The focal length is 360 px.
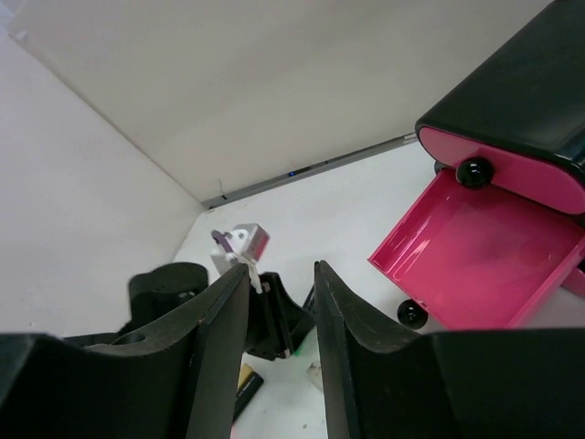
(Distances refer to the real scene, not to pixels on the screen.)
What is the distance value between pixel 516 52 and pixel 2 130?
868mm

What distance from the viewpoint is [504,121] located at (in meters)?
0.29

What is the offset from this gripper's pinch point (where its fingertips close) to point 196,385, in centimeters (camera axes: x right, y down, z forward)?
(-1.3, 1.2, -8.1)

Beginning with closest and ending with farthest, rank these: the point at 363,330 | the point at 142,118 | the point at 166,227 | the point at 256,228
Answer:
the point at 363,330 < the point at 256,228 < the point at 142,118 < the point at 166,227

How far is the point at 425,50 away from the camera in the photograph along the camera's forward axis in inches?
22.73

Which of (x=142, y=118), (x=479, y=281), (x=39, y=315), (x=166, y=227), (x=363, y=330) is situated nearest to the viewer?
(x=363, y=330)

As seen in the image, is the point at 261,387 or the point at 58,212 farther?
the point at 58,212

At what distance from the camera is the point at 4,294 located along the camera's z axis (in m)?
0.66

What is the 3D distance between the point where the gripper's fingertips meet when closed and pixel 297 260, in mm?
485

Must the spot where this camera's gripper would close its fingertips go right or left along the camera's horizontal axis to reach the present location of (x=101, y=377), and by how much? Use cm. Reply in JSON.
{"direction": "left", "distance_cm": 1.8}

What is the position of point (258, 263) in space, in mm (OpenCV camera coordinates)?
(-69, 80, 696)

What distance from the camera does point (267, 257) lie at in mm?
693

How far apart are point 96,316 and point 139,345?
0.84 meters

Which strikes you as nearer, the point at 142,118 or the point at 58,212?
the point at 58,212

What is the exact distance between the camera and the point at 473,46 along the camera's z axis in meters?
0.55

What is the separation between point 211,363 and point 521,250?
0.34 metres

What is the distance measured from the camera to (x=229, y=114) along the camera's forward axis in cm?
78.0

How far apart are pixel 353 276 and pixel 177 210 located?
2.060 ft

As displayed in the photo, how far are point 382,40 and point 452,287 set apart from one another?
0.42 meters

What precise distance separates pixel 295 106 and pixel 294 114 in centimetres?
1.9

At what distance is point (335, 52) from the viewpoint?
0.62 metres

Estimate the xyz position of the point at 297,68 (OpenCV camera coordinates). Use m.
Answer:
(0.006, -0.282, 0.659)

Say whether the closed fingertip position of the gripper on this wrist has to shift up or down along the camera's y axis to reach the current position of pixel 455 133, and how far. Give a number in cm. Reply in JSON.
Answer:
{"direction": "up", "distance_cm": 9.8}

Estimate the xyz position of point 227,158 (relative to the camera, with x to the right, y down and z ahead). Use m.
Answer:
(-0.165, -0.156, 0.888)

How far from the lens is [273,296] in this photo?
39.7 centimetres

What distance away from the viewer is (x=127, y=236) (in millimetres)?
869
